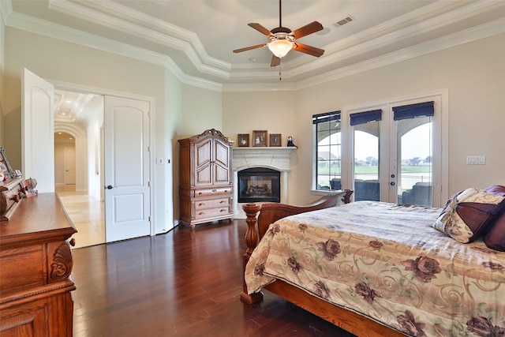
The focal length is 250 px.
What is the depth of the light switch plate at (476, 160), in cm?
353.9
